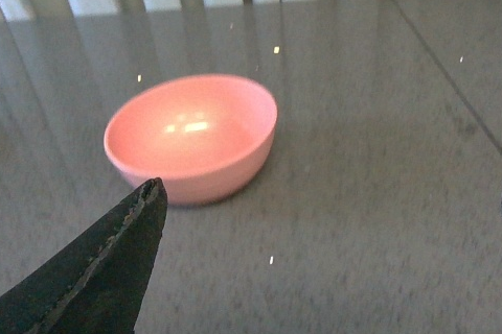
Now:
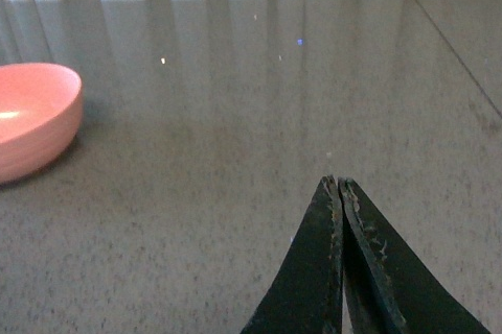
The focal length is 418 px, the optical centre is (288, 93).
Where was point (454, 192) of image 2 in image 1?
[432, 200]
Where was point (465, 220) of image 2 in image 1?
[443, 229]
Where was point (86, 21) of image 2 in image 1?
[60, 39]
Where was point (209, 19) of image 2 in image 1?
[185, 30]
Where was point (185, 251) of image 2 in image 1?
[166, 280]
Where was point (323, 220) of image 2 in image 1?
on the gripper
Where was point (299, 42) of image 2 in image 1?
[276, 50]
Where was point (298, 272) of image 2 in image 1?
on the gripper
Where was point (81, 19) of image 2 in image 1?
[54, 37]
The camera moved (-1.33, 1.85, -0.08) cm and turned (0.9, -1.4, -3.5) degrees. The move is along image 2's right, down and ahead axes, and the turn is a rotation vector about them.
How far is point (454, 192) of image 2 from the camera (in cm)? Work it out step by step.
In image 1: (432, 200)
Lens distortion: small
With the camera's turn undone = (432, 200) rotated by (-0.9, 1.4, 3.5) degrees = (437, 217)
Parallax in y = 217 - 192 = 25 px
Pixels from centre = 217 - 93 = 124 px
Depth = (focal length × move down - pixels from centre × move ahead) / parallax = (418 × 1.85 - 124 × (-0.08)) / 25 = (773.3 - (-9.92)) / 25 = 783.22 / 25 = 31.3 cm
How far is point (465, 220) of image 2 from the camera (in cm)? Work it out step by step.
In image 1: (443, 229)
Lens distortion: small
With the camera's turn undone = (443, 229) rotated by (-0.9, 1.4, 3.5) degrees = (447, 247)
Parallax in y = 247 - 220 = 27 px
Pixels from centre = 247 - 93 = 154 px
Depth = (focal length × move down - pixels from centre × move ahead) / parallax = (418 × 1.85 - 154 × (-0.08)) / 27 = (773.3 - (-12.32)) / 27 = 785.62 / 27 = 29.1 cm
